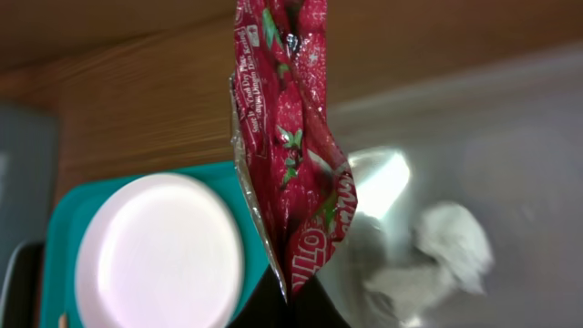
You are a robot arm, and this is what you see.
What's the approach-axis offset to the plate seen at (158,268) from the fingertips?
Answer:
approx. 15.8cm
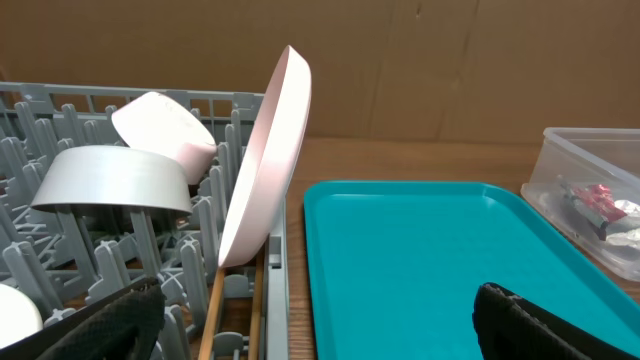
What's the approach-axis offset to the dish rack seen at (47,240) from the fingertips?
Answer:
approx. 18.1cm
